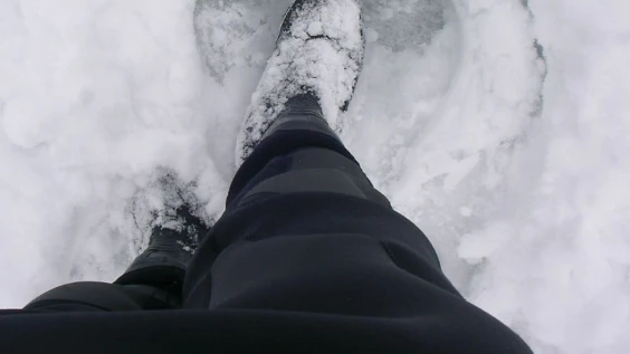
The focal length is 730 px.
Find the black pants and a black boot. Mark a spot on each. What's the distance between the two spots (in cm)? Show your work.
Black pants: pixel (289, 238), depth ≈ 51.0 cm
Black boot: pixel (309, 64), depth ≈ 97.0 cm
Gap in the image plane ≈ 16.1 cm
Depth gap = 97.0 - 51.0 = 46.0 cm
Total distance = √(gap in the image plane² + depth gap²) = √(16.1² + 46.0²) = 48.7 cm
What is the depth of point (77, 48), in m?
0.806
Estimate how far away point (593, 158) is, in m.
0.792
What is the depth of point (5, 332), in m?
0.368
